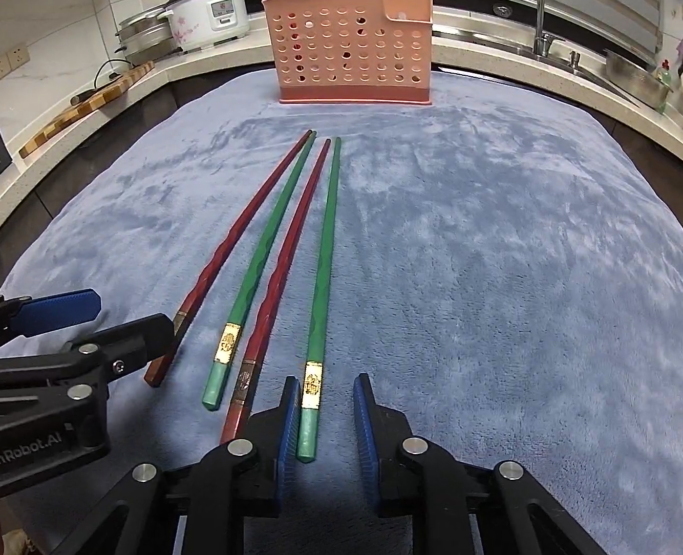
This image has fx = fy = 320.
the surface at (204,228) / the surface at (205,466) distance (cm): 16.2
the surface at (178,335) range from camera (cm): 13.9
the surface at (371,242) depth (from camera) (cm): 17.2
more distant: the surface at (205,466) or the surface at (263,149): surface at (263,149)
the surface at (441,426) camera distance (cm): 10.7
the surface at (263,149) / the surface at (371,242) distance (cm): 15.2
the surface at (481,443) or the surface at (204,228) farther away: surface at (204,228)
